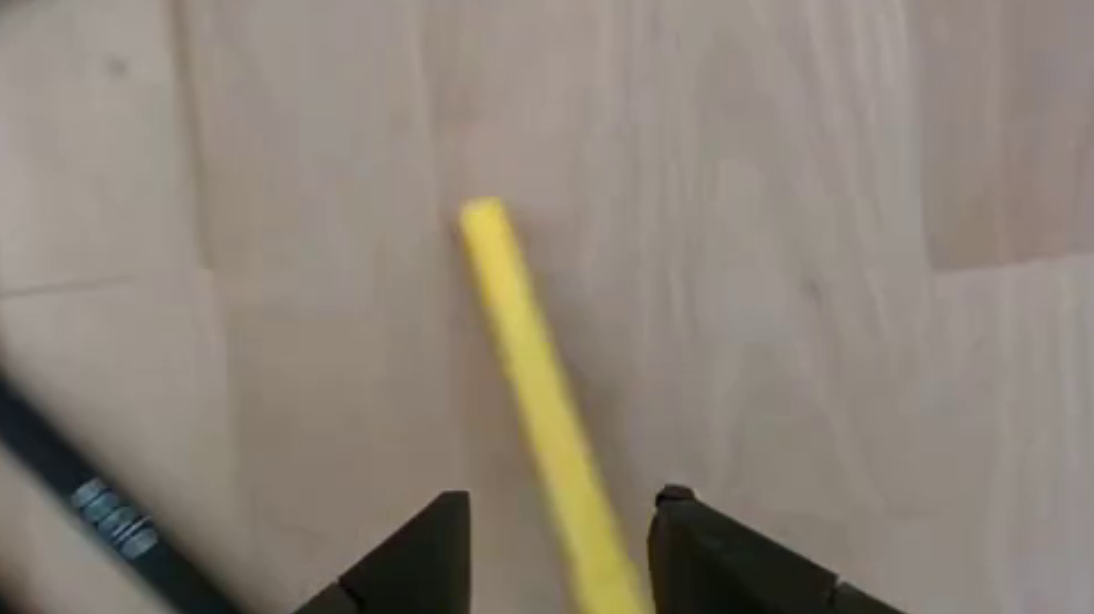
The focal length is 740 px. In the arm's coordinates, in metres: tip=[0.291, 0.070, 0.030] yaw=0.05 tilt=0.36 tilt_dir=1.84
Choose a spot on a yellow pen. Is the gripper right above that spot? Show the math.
Yellow pen: pixel (547, 469)
Where the gripper would land: (553, 491)
Error right in the image ≈ -0.001 m
Error up in the image ≈ 0.004 m
Image right, in the arm's axes = (cos(yaw), sin(yaw)) = (cos(0.05), sin(0.05)) = (0.999, 0.050)
Image up, in the arm's axes = (-sin(yaw), cos(yaw)) = (-0.050, 0.999)
Move = error right × image right + error up × image up = -0.001 × (0.999, 0.050) + 0.004 × (-0.050, 0.999) = (-0.001, 0.004) m
Goal = tip + move = (0.291, 0.070) + (-0.001, 0.004) = (0.290, 0.074) m
Distance to move = √((-0.001)² + 0.004²) = 0.004 m
Lined up (within 0.02 m)? 0.004 < 0.02, so yes
